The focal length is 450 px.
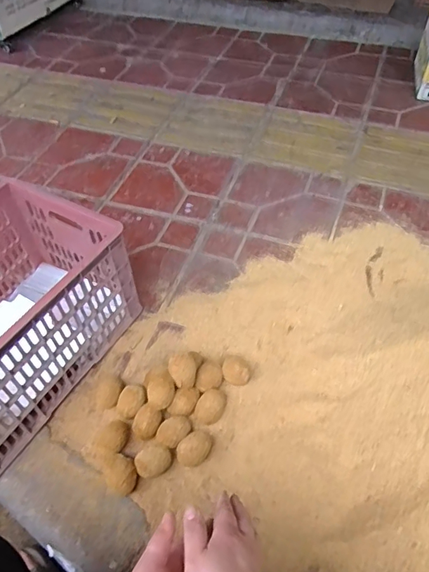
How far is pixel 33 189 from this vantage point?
0.90 metres

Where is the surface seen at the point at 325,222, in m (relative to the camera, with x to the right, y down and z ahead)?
(0.278, -0.160, 1.142)

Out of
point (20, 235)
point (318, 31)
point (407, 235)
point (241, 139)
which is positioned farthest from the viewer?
point (318, 31)

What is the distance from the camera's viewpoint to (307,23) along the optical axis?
183.6 centimetres

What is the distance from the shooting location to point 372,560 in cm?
67.3

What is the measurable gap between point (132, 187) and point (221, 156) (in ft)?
0.90

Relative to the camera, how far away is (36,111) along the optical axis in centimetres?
147.5

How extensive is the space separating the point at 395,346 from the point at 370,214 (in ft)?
1.49

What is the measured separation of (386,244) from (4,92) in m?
1.36

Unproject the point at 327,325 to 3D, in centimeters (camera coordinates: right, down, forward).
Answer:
(23.6, 8.2, 95.1)

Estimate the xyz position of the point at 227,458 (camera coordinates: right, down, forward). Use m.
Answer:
(0.023, 0.301, 0.792)

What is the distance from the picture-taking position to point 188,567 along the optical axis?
1.361 ft

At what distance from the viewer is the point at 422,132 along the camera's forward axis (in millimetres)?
1391

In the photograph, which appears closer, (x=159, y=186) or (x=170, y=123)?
(x=159, y=186)

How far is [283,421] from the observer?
32.54 inches

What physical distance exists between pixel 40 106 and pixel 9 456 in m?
1.16

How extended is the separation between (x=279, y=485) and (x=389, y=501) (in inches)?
6.71

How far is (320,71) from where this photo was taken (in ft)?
5.34

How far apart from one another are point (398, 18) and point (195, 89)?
909 millimetres

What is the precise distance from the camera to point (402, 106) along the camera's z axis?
58.22 inches

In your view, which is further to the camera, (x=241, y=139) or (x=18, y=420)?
(x=241, y=139)

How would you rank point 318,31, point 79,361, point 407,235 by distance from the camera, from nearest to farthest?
point 79,361, point 407,235, point 318,31

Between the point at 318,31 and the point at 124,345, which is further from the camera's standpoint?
the point at 318,31
